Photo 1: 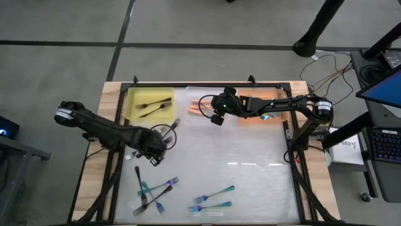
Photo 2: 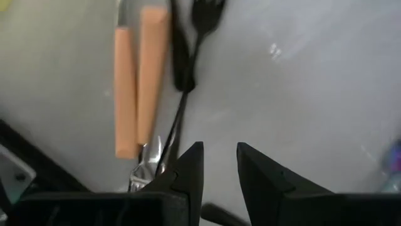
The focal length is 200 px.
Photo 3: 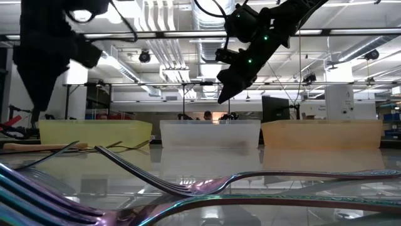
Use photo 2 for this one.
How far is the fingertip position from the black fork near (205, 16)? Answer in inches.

4.1

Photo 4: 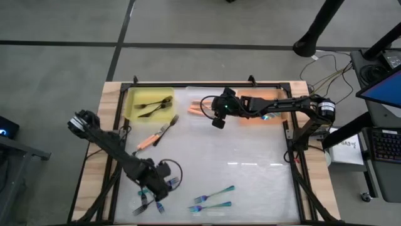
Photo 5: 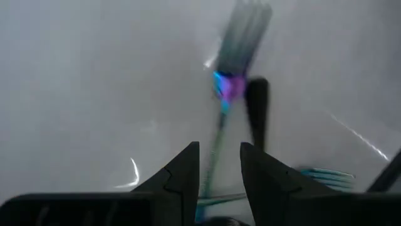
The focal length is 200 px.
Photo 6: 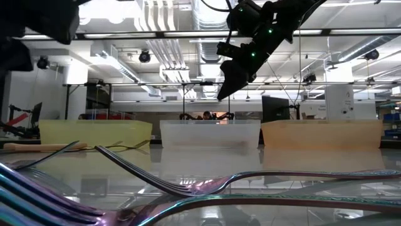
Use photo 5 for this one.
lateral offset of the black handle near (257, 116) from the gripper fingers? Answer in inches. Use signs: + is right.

1.3

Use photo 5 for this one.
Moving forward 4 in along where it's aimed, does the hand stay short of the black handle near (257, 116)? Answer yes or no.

no

